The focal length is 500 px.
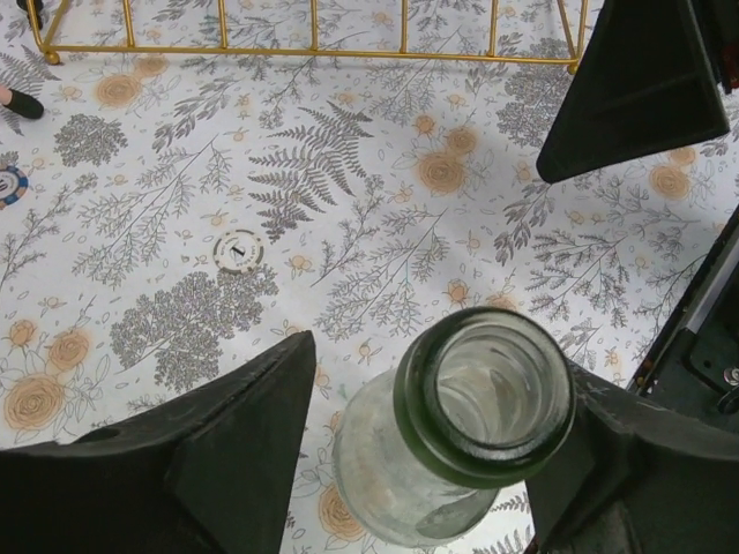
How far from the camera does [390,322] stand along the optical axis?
15.61 inches

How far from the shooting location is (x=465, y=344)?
91 millimetres

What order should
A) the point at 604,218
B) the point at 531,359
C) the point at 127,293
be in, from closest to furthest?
the point at 531,359
the point at 127,293
the point at 604,218

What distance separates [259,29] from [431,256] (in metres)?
0.306

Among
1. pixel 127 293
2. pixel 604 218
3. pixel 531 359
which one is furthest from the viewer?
pixel 604 218

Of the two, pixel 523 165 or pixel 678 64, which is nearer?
pixel 678 64

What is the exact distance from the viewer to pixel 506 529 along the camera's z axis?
33.6cm

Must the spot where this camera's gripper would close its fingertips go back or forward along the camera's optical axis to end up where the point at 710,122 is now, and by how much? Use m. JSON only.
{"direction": "forward", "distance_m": 0.023}

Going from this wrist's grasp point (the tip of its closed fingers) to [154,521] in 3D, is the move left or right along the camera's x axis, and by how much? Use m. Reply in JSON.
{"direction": "left", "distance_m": 0.036}

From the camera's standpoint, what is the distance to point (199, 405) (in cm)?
9.0

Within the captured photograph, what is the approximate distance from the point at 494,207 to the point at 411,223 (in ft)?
0.254

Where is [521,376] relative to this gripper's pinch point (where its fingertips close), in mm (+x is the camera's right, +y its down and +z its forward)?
(16, -3, -62)

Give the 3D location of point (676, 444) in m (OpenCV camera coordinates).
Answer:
(0.041, 0.023, 0.063)

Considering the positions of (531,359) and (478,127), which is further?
(478,127)

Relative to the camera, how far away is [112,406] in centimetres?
37.3

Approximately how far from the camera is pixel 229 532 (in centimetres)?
8.0

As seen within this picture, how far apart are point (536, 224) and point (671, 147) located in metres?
0.246

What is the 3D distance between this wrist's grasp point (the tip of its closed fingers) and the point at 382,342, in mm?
244

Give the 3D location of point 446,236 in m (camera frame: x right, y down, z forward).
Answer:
(0.067, -0.035, 0.427)

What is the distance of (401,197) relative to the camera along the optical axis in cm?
44.2

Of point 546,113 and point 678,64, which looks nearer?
point 678,64

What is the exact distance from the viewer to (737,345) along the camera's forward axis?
37.8 centimetres

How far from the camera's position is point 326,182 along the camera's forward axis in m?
0.448

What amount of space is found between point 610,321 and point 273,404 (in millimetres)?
364

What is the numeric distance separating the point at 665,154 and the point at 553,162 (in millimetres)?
325

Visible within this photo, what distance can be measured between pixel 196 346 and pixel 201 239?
9.2 cm

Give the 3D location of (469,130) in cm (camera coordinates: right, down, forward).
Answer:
(9.7, -14.0, 47.1)
